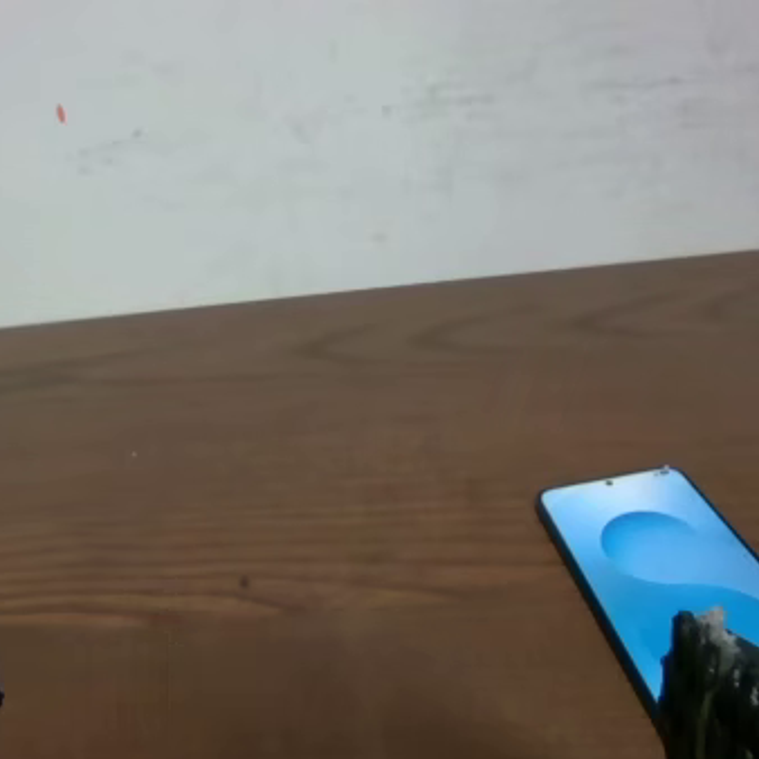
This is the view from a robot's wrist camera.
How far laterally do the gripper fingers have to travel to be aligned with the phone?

13.8 cm right

